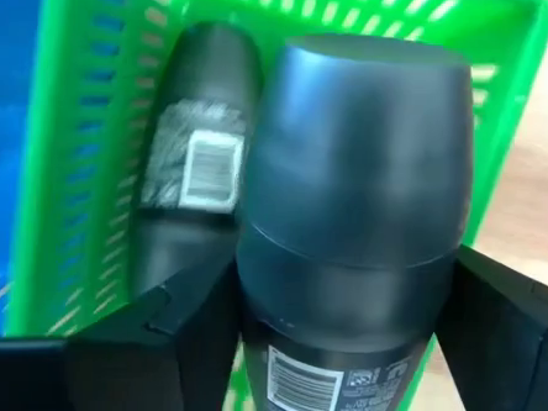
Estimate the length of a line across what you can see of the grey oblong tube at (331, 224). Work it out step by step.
Real size ~ 4.2 cm
Edges: (241, 217), (461, 235)
Apparent size = sqrt((461 - 241)**2 + (235 - 217)**2) = 221 px
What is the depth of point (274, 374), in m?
0.083
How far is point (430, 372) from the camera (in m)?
0.179
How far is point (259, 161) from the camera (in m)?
0.073
